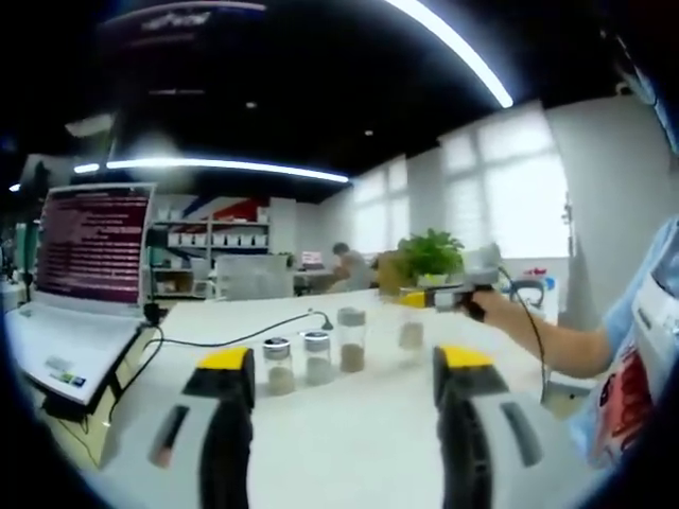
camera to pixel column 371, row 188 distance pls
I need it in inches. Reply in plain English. Along the camera's viewing axis, pixel column 371, row 188 is 162.8 in out.
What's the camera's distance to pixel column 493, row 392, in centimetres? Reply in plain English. Measured from the camera, pixel column 493, row 392 is 5.5 cm away.
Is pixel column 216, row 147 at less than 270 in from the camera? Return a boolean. true
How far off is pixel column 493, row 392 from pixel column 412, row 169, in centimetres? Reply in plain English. Going straight from pixel column 412, row 169 to pixel column 493, row 392 covers 362.3 cm.
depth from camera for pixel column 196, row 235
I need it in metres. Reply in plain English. The distance between the lens and pixel column 196, row 235 is 4.217 m.
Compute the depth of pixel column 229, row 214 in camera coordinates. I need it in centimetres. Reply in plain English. Pixel column 229, row 214 sits 475.7 cm from the camera.
